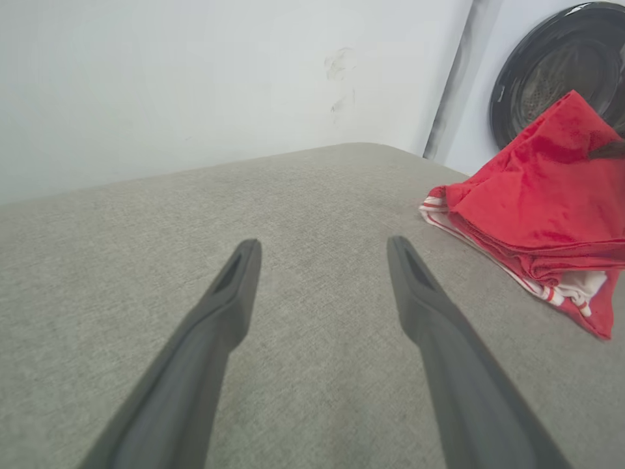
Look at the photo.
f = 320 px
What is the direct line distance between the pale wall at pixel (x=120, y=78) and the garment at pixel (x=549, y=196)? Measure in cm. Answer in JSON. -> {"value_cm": 55}
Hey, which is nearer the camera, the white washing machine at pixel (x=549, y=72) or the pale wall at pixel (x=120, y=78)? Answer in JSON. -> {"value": "pale wall"}
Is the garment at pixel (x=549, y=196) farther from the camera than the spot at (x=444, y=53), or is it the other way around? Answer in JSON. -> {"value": "spot at (x=444, y=53)"}
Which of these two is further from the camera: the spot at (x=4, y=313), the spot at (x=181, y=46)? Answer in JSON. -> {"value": "spot at (x=181, y=46)"}
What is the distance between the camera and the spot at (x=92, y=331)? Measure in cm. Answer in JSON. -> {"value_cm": 18}
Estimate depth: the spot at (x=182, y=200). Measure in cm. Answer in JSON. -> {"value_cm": 32}
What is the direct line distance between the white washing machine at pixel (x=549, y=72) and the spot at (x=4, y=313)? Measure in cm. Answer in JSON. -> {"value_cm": 117}
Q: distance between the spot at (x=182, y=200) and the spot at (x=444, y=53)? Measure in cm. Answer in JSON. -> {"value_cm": 92}
